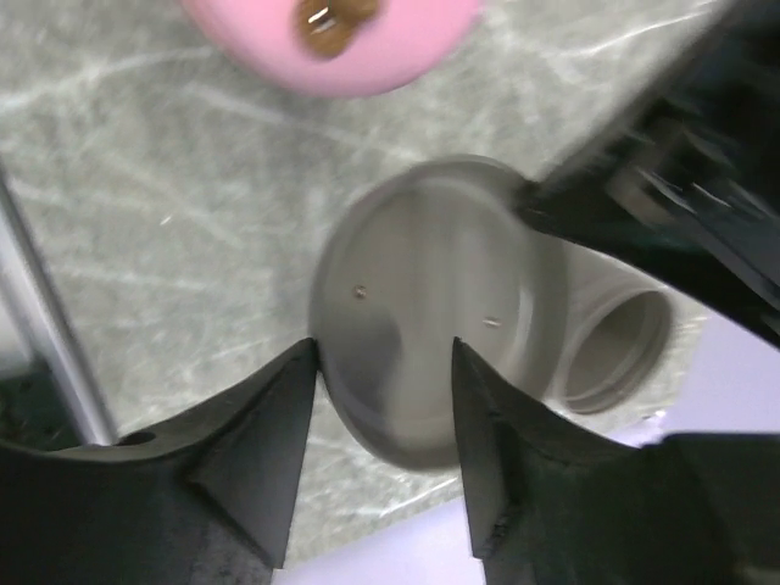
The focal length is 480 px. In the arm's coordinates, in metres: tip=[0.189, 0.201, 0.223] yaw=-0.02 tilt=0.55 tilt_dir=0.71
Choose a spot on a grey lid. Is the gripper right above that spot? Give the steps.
Grey lid: pixel (429, 265)
Spot straight below the gripper: (357, 312)
Gap right in the picture ≈ 0.033 m
Gap up in the picture ≈ 0.008 m
Picture right, in the arm's axes = (cos(yaw), sin(yaw)) = (cos(-0.02), sin(-0.02)) = (1.000, -0.020)
Picture up, in the arm's axes = (-sin(yaw), cos(yaw)) = (0.020, 1.000)
Move = gap right × picture right + gap up × picture up = 0.033 × (1.000, -0.020) + 0.008 × (0.020, 1.000) = (0.033, 0.007) m
Target = tip + move = (0.189, 0.201) + (0.033, 0.007) = (0.222, 0.208) m
Distance to move = √(0.033² + 0.007²) = 0.034 m
Lined up (within 0.02 m)? 0.034 ≥ 0.02, so no
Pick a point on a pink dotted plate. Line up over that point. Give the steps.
Pink dotted plate: pixel (412, 33)
Spot straight below the gripper: (357, 312)
Gap right in the picture ≈ 0.035 m
Gap up in the picture ≈ 0.086 m
Picture right, in the arm's axes = (cos(yaw), sin(yaw)) = (cos(-0.02), sin(-0.02)) = (1.000, -0.020)
Picture up, in the arm's axes = (-sin(yaw), cos(yaw)) = (0.020, 1.000)
Move = gap right × picture right + gap up × picture up = 0.035 × (1.000, -0.020) + 0.086 × (0.020, 1.000) = (0.037, 0.085) m
Target = tip + move = (0.189, 0.201) + (0.037, 0.085) = (0.226, 0.286) m
Distance to move = √(0.037² + 0.085²) = 0.093 m
Already lined up (within 0.02 m)? 0.093 ≥ 0.02, so no
